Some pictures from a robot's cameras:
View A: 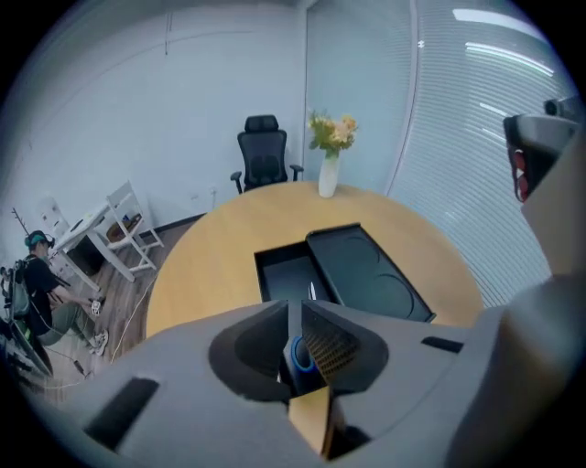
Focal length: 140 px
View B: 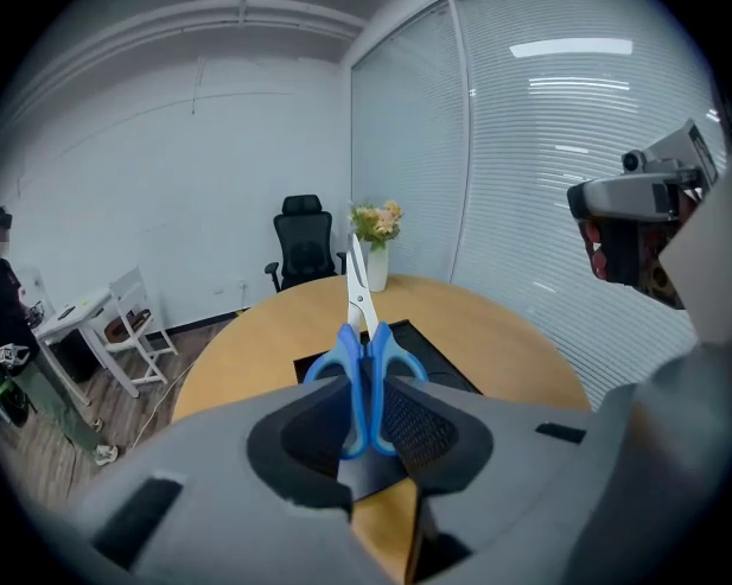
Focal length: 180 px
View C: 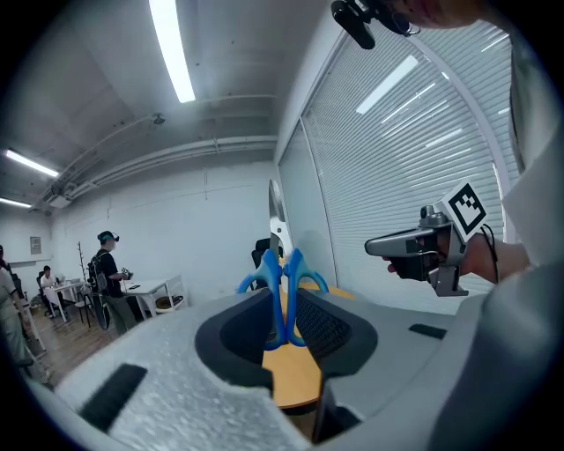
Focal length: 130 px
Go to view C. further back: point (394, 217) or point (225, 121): Point (225, 121).
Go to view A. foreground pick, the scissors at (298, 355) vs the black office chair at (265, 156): The scissors.
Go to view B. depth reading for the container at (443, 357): 31.1 cm.
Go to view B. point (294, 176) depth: 144.6 cm.
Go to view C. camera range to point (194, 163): 218.8 cm.
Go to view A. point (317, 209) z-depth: 51.0 cm.
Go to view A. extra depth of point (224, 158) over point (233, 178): 34.0 cm.
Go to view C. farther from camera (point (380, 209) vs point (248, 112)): Point (248, 112).
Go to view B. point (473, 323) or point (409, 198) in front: Point (473, 323).
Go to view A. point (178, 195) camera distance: 140.5 cm.
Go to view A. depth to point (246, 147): 128.5 cm.
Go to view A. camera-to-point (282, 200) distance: 55.6 cm.
